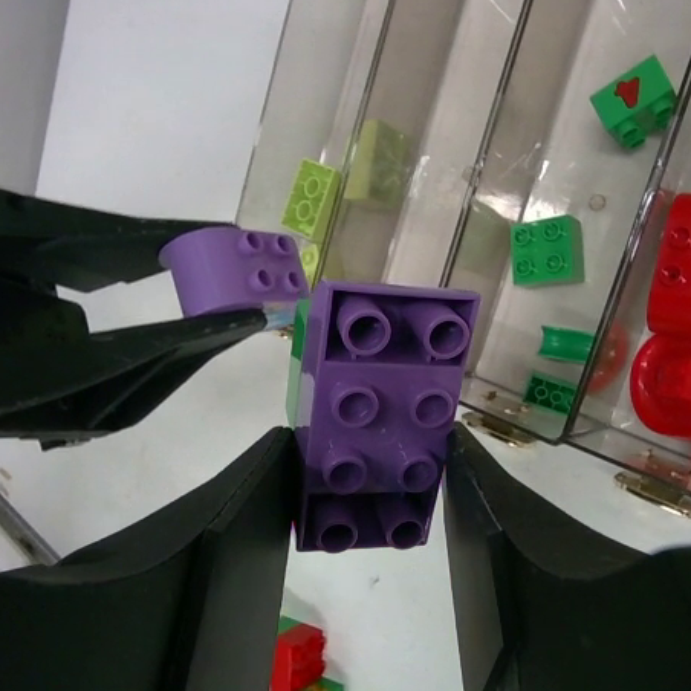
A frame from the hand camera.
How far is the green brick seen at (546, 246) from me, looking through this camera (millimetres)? 304
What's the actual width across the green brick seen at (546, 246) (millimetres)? 34
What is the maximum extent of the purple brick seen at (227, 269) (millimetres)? 51
